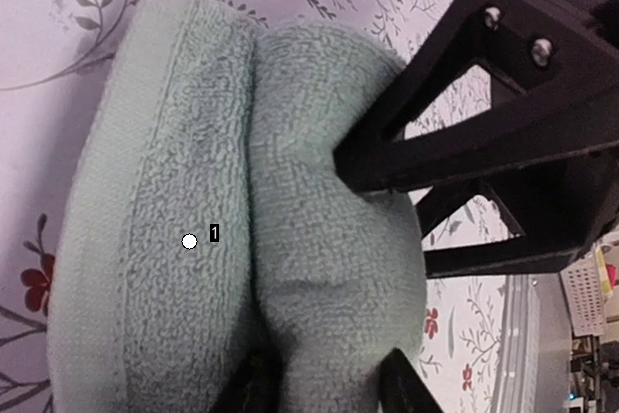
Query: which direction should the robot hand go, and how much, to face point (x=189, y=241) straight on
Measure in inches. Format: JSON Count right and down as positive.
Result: {"right_in": -1.2, "down_in": -1.4}
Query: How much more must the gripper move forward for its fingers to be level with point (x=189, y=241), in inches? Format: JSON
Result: {"value_in": 0.2}
